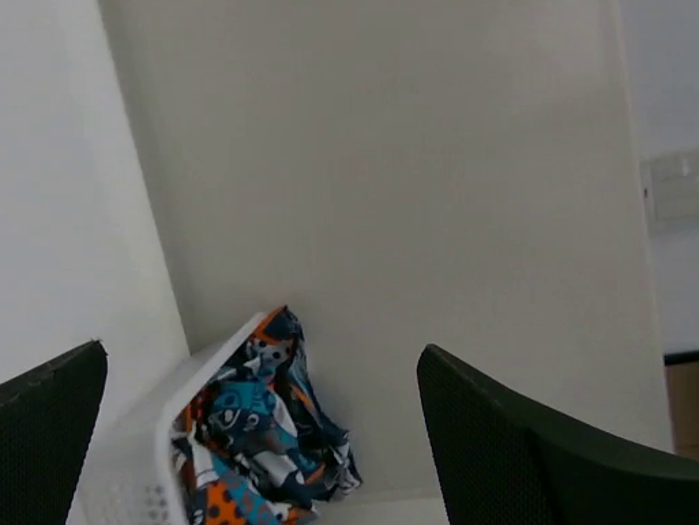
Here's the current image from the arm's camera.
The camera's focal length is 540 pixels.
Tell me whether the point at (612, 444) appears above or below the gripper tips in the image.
below

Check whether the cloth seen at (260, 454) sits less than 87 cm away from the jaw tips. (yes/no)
yes

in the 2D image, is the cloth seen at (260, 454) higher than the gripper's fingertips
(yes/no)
no

